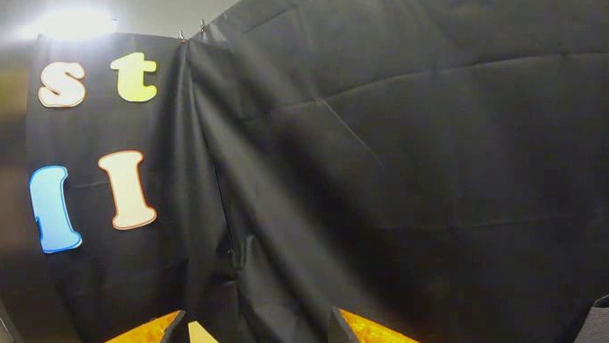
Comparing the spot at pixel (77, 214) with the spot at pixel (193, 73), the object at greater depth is the spot at pixel (193, 73).
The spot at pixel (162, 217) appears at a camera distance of 0.95 m.
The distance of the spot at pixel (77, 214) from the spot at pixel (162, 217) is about 0.33 m.
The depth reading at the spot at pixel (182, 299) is 0.93 m.
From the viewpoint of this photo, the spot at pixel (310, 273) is 0.75 m away.
